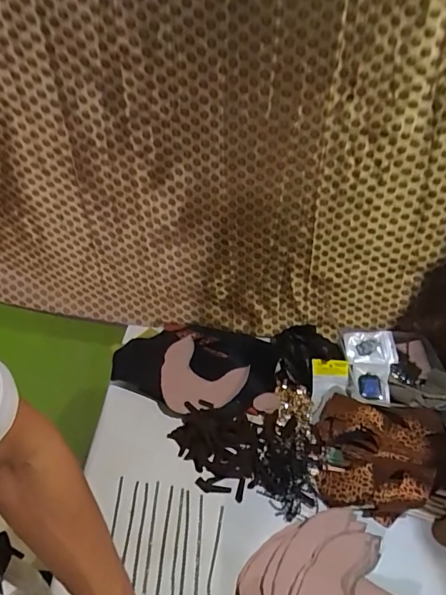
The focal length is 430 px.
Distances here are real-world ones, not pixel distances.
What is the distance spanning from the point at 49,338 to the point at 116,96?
709 millimetres

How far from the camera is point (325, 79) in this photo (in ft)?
2.37

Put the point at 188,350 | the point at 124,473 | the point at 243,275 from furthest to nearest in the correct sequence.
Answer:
1. the point at 243,275
2. the point at 188,350
3. the point at 124,473

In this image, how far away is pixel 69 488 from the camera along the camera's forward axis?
376 millimetres

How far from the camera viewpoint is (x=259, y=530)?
644 millimetres

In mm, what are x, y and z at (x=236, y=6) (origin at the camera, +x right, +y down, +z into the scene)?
(21, -455, 672)

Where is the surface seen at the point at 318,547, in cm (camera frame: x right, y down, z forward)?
(13.6, 35.5, 61.1)

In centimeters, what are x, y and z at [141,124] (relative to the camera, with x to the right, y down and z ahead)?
(-15.1, -32.1, 79.9)

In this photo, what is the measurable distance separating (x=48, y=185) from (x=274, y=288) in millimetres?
540

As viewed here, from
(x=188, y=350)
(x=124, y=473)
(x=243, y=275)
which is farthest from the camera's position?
(x=243, y=275)

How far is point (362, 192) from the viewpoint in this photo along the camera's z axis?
82.6 cm

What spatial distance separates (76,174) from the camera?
2.825 ft

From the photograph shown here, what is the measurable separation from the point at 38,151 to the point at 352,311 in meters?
0.76

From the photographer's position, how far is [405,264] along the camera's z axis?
0.91m

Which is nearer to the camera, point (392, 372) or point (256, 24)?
point (256, 24)

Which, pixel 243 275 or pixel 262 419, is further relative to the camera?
pixel 243 275

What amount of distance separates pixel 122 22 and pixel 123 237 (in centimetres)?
41.3

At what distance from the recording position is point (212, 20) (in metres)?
0.68

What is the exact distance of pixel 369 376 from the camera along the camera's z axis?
84.4 centimetres

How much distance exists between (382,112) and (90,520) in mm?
735

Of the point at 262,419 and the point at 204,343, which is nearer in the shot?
the point at 262,419

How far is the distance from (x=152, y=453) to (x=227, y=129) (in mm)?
590

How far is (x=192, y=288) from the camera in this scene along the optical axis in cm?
102.5
